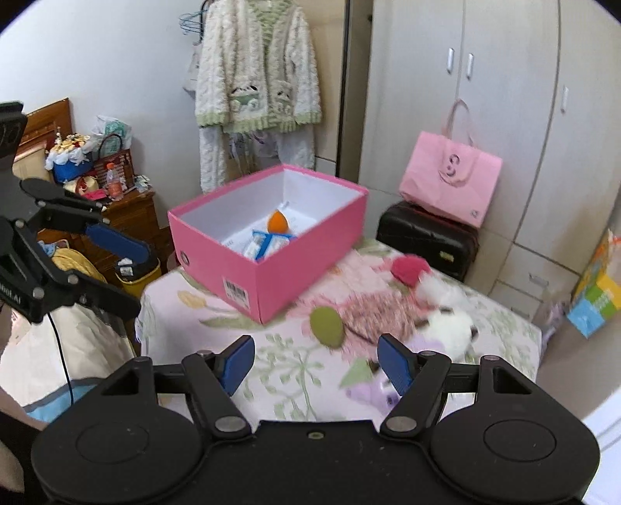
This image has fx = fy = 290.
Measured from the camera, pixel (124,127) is 41.8 inches away.
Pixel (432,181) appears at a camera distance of 35.4 inches.
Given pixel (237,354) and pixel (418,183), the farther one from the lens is pixel (418,183).
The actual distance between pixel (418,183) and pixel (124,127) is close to 54.2 inches.
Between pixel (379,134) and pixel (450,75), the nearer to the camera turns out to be pixel (450,75).
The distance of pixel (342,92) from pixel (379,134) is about 11.4 inches.
